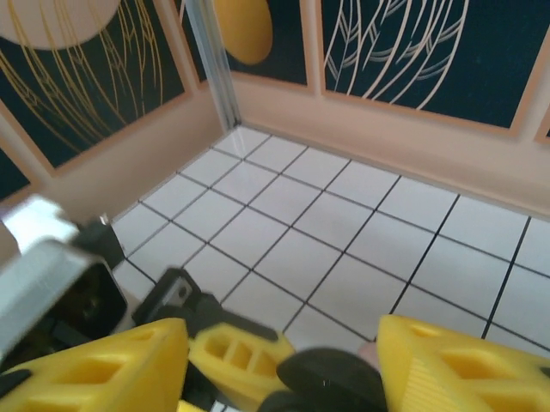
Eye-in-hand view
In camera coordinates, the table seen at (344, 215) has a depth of 56.0 cm.
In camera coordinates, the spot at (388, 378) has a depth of 8.6 cm.
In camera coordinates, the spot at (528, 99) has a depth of 43.8 cm.
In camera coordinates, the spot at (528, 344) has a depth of 37.9 cm.
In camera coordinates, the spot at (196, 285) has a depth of 19.0 cm.
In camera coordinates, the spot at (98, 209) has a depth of 68.0 cm.
